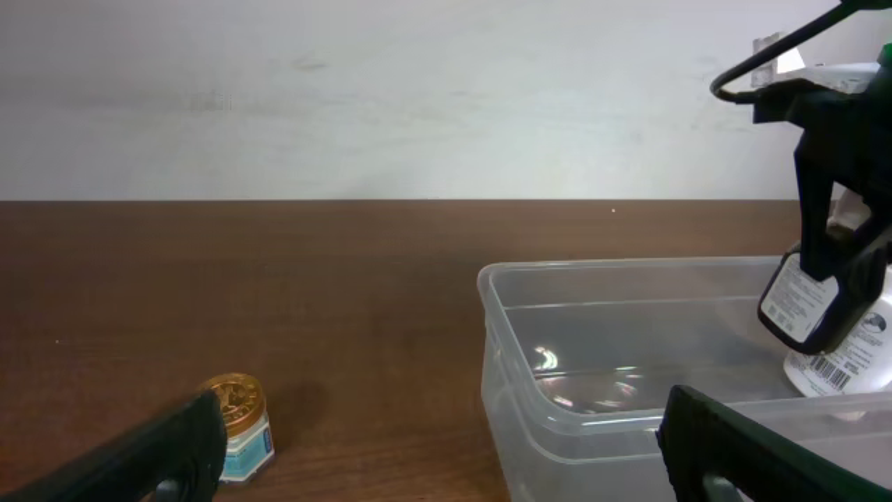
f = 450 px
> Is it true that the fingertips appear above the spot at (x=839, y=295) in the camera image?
no
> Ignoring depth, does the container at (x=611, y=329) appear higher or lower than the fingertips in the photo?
higher
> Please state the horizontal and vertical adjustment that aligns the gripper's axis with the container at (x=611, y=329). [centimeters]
right: 12.1; down: 12.6
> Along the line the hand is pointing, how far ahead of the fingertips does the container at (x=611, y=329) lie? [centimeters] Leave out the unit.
20.3
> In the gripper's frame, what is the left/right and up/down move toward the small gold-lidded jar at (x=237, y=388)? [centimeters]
left: 11.6; down: 10.5
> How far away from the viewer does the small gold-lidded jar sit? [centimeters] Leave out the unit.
24.9
